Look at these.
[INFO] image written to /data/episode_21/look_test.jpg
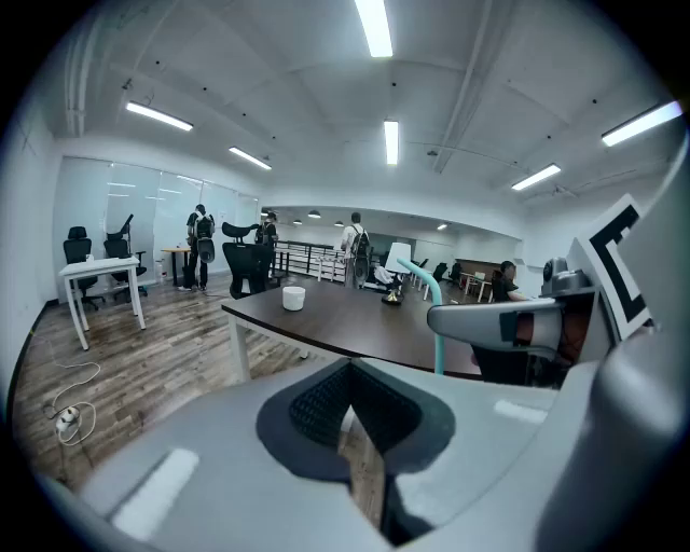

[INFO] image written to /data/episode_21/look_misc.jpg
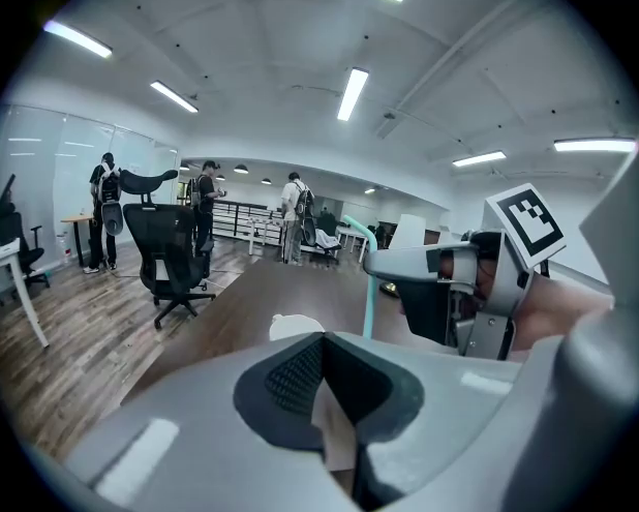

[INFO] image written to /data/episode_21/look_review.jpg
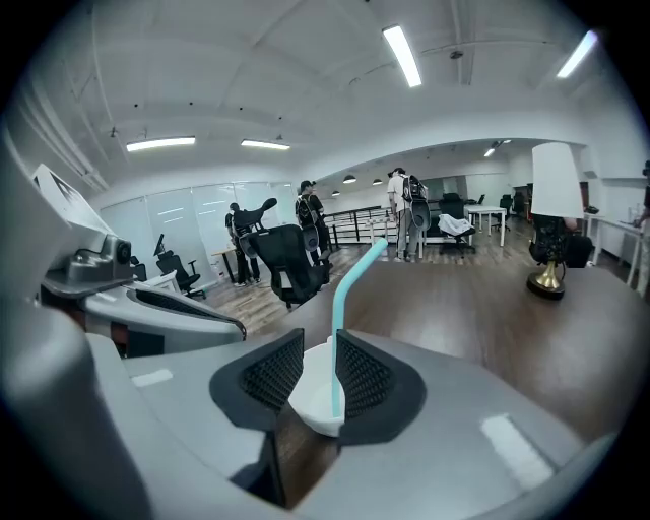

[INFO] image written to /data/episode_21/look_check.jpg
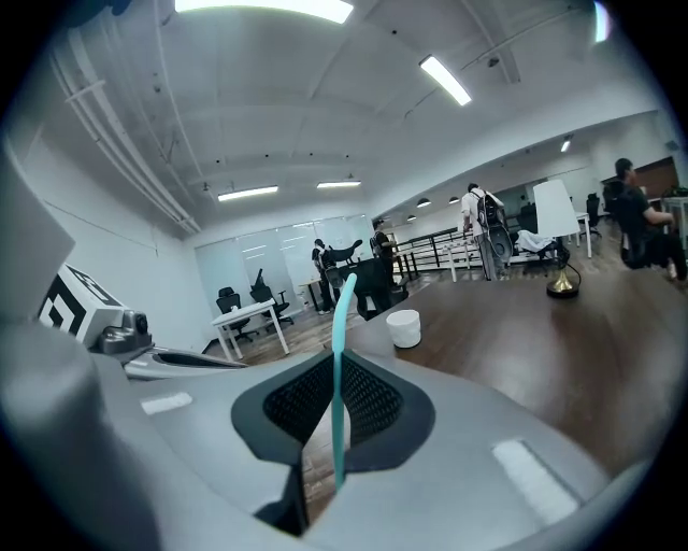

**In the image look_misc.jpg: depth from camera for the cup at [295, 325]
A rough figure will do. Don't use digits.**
Twenty-seven centimetres.

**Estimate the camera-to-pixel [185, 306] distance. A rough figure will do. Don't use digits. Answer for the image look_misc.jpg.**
One hundred nine centimetres.

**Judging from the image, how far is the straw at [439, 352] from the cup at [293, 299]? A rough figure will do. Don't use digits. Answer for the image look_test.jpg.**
Sixty-one centimetres.

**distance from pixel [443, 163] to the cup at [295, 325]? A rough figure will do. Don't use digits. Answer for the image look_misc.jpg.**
Five hundred two centimetres.

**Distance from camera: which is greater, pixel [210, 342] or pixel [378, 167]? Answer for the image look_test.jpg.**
Pixel [378, 167].

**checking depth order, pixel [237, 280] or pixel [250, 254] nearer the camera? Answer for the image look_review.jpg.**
Pixel [250, 254].

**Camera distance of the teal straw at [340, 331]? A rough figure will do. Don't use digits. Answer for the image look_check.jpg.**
Eleven centimetres.

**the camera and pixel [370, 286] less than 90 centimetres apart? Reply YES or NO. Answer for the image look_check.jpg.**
NO.

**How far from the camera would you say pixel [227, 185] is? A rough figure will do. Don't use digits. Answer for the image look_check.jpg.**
Three hundred fourteen centimetres.

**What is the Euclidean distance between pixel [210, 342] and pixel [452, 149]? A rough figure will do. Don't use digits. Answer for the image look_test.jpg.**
Four hundred twenty-four centimetres.

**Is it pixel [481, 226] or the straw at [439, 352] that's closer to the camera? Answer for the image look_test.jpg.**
The straw at [439, 352].

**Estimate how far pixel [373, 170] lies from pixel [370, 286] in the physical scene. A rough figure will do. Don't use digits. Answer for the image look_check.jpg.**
Four hundred fifty-two centimetres.

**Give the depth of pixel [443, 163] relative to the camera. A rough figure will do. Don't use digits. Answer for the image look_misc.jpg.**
Three hundred nine centimetres.

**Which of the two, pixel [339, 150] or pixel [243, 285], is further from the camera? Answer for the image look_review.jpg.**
Pixel [339, 150].

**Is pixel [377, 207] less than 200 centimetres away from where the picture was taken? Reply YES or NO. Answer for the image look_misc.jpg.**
NO.

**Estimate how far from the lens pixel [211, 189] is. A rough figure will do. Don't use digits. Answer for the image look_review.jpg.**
Three hundred seven centimetres.

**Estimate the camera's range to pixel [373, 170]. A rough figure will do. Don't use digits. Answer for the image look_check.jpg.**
Four hundred fifty-five centimetres.

